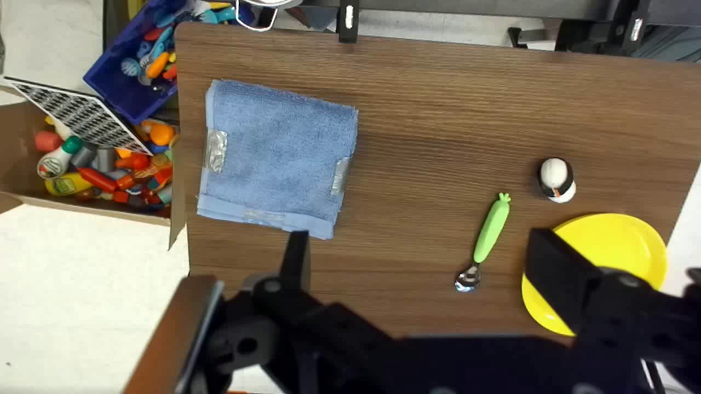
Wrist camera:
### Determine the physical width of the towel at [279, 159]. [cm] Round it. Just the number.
17

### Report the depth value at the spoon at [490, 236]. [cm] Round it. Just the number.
51

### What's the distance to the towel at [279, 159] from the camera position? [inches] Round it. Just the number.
19

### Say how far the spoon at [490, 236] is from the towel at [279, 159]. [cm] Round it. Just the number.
28

